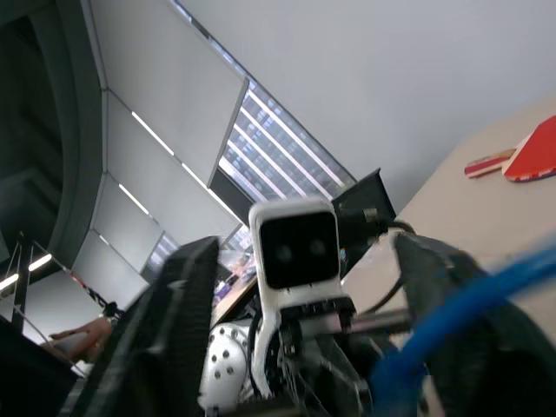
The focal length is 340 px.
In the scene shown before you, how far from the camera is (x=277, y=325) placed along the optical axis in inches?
7.24

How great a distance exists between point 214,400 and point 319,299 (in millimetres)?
141

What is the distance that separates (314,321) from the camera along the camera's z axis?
6.85 inches

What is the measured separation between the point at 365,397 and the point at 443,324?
44 millimetres

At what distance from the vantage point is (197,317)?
0.259 ft

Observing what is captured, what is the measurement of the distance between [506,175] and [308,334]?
431 mm

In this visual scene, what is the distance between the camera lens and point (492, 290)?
6.6 cm

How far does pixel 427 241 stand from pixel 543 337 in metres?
0.04

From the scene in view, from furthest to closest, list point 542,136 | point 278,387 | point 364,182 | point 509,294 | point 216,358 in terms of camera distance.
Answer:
point 364,182 → point 542,136 → point 216,358 → point 278,387 → point 509,294

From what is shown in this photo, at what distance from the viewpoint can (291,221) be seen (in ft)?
0.61

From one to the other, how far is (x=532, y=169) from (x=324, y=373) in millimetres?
430

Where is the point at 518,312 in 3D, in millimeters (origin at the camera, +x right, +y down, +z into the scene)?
(48, 20, 66)

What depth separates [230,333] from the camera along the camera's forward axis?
27.4 centimetres

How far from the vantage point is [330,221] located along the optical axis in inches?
7.38

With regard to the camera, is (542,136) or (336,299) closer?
(336,299)

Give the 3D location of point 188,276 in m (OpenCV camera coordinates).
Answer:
(-0.019, 0.015, 0.078)

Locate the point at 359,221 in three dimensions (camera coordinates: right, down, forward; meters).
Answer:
(0.049, 0.007, 0.198)

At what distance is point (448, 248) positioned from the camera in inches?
3.35

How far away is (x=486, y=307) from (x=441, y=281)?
1.2cm

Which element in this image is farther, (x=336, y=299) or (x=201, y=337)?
(x=336, y=299)

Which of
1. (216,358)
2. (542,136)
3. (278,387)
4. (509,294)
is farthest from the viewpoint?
(542,136)

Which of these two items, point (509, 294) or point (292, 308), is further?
point (292, 308)

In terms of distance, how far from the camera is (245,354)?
26.1cm
